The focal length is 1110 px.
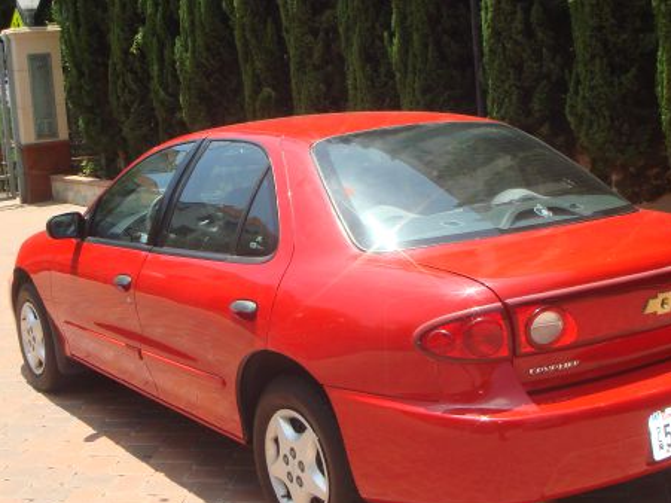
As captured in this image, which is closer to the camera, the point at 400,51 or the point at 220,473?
the point at 220,473

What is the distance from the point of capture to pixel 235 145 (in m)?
4.90

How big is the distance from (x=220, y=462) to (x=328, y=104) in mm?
7072

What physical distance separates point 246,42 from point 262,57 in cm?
35

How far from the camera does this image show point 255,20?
41.6 feet

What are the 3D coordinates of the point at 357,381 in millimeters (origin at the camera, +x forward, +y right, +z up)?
(3651, 73, -427)

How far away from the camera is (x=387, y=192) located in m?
4.23

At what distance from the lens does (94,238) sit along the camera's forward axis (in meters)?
5.66

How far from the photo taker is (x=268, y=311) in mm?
4076

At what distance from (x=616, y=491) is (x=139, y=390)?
2.24 metres

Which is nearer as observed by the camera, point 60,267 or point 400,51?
point 60,267

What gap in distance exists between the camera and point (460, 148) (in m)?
4.65

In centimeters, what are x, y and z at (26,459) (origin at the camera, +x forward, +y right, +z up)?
(541, -150, -101)

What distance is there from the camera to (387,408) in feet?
11.7

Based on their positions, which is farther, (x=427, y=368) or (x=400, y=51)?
(x=400, y=51)

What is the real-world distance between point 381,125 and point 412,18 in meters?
5.44

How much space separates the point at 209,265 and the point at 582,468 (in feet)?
5.93

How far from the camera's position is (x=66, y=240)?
592 centimetres

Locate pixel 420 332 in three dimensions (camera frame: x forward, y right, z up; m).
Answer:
(3.48, 0.26, -0.25)

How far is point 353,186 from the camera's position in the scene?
167 inches

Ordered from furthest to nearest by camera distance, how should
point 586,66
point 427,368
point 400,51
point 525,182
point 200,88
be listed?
point 200,88, point 400,51, point 586,66, point 525,182, point 427,368

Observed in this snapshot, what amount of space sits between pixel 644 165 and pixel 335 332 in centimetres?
569

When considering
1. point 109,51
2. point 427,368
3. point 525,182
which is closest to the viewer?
point 427,368
